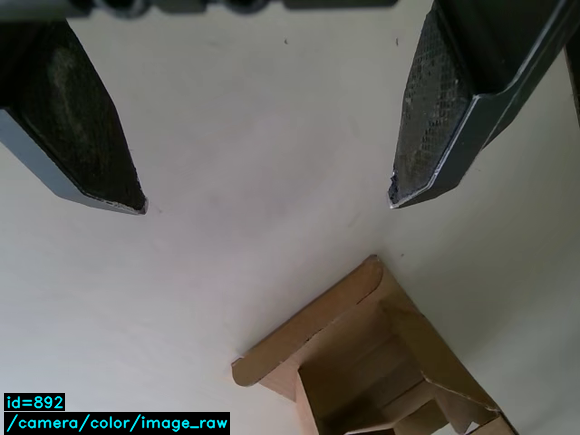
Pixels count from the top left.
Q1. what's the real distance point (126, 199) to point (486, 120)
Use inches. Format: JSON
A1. {"estimate_in": 3}

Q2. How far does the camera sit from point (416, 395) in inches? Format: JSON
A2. {"estimate_in": 9}

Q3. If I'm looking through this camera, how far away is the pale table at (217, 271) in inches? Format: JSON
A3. {"estimate_in": 6}

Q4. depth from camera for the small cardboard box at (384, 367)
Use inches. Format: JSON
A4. {"estimate_in": 9}

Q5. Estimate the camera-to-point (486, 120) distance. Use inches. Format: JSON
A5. {"estimate_in": 2}

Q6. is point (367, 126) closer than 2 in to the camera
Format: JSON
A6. {"estimate": false}

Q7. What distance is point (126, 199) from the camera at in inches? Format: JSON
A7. {"estimate_in": 4}

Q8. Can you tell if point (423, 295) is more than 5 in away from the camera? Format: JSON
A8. {"estimate": true}

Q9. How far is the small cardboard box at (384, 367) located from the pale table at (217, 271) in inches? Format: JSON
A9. {"estimate_in": 5}

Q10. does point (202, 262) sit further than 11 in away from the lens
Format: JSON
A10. {"estimate": false}

